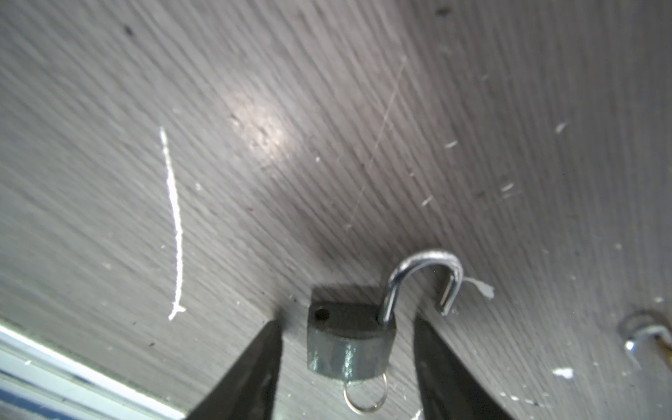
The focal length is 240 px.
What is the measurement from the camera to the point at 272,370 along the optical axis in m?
0.09

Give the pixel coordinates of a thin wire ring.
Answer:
[365, 396]

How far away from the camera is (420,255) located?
3.04 inches

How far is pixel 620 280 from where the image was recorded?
0.08 metres

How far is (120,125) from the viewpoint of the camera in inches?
2.39

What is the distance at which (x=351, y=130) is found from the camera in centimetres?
6.0

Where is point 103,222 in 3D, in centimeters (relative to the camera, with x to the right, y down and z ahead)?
(-7.8, 0.7, 7.6)

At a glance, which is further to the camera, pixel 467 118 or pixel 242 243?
pixel 242 243

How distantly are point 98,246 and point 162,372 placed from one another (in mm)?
78

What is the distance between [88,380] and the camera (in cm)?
12.3

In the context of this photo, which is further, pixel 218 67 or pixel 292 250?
pixel 292 250

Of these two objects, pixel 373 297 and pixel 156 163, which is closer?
pixel 156 163

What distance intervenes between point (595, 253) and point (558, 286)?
0.051 ft

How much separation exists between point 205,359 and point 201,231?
0.246 ft

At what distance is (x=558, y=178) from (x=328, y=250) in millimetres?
69

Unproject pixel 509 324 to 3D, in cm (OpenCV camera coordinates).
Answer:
(6.6, 4.7, 9.5)

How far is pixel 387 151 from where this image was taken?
62 millimetres

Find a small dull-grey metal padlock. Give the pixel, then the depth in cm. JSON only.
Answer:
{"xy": [349, 349], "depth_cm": 7.9}

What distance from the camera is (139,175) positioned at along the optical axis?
6.7 centimetres
